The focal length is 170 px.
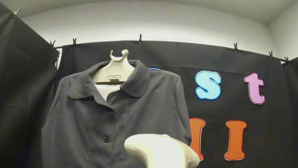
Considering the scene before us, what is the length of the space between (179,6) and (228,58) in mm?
1484

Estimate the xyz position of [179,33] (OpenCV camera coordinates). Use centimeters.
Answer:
(35.8, -73.9, 207.4)

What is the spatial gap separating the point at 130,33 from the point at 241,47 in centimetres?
124.3

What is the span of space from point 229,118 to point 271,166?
1.788 feet

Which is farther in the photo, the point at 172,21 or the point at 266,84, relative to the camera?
the point at 172,21

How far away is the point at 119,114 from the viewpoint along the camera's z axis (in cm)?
46.9

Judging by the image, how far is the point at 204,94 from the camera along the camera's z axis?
46.24 inches

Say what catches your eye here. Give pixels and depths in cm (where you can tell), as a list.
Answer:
- dark grey button-up shirt [105,144]: 42.1 cm
- pale hanger [114,69]

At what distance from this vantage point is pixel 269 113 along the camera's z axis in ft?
3.610

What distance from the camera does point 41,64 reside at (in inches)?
47.26

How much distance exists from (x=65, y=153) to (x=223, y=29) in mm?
2419

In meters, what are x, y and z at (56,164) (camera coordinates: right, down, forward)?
(-0.261, 0.228, 0.379)

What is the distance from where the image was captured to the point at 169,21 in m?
2.169

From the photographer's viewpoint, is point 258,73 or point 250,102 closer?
point 250,102

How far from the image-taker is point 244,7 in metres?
2.175

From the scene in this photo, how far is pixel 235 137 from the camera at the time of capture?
1.037m

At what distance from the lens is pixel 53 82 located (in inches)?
51.21

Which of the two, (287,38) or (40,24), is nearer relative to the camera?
(287,38)
